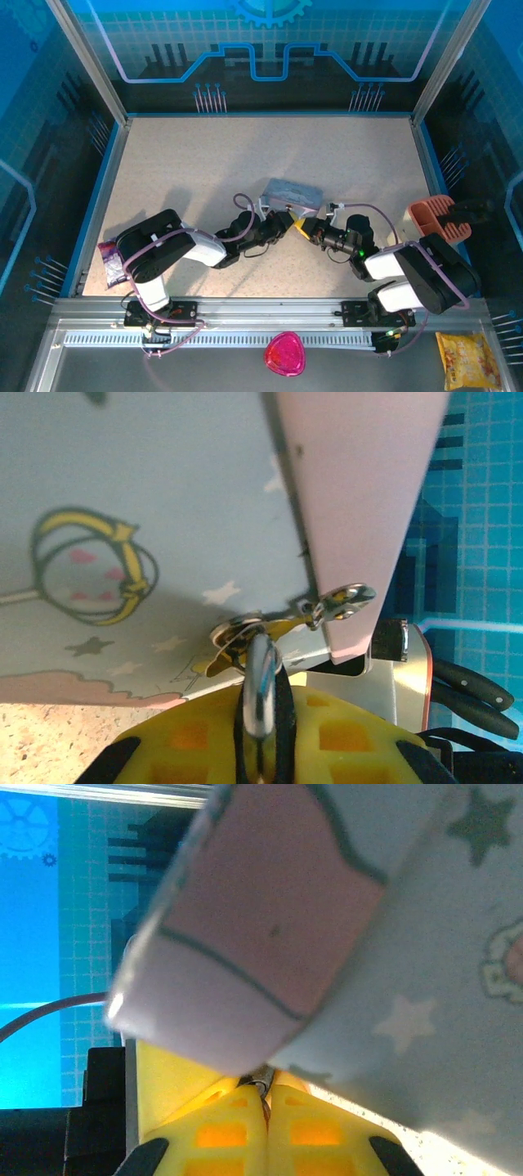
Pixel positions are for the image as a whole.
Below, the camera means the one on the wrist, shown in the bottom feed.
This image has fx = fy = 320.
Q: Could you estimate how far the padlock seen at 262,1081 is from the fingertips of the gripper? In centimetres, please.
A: 0.6 centimetres
